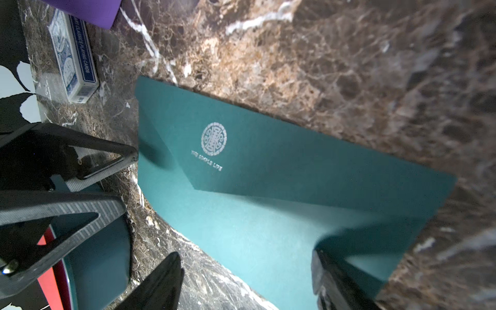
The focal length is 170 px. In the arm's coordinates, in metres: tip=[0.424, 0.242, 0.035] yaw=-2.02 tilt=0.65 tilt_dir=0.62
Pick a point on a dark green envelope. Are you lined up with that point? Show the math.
Dark green envelope: at (264, 188)
Going straight down, the gripper lands at: (264, 238)
Gap right in the picture ≈ -0.001 m
Gap up in the picture ≈ 0.032 m
Picture right, in the arm's axes = (cos(yaw), sin(yaw)) = (cos(-2.02), sin(-2.02)) = (-0.434, -0.901)
Picture up, in the arm's axes = (-sin(yaw), cos(yaw)) = (0.901, -0.434)
Move = gap right × picture right + gap up × picture up = -0.001 × (-0.434, -0.901) + 0.032 × (0.901, -0.434) = (0.029, -0.013) m
New position = tip + move = (0.424, 0.242) + (0.029, -0.013) = (0.453, 0.229) m
Distance to move = √(0.029² + (-0.013)²) = 0.032 m
Lined up (within 0.02 m)? 0.032 ≥ 0.02, so no
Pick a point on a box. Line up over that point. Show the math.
Box: at (68, 27)
Going straight down, the gripper lands at: (264, 238)
Gap right in the picture ≈ -0.244 m
Gap up in the picture ≈ 0.171 m
Picture right, in the arm's axes = (cos(yaw), sin(yaw)) = (cos(-2.02), sin(-2.02)) = (-0.434, -0.901)
Picture up, in the arm's axes = (-sin(yaw), cos(yaw)) = (0.901, -0.434)
Move = gap right × picture right + gap up × picture up = -0.244 × (-0.434, -0.901) + 0.171 × (0.901, -0.434) = (0.260, 0.146) m
New position = tip + move = (0.424, 0.242) + (0.260, 0.146) = (0.684, 0.388) m
Distance to move = √(0.260² + 0.146²) = 0.298 m
Lined up before moving (within 0.02 m)? 0.298 ≥ 0.02, so no
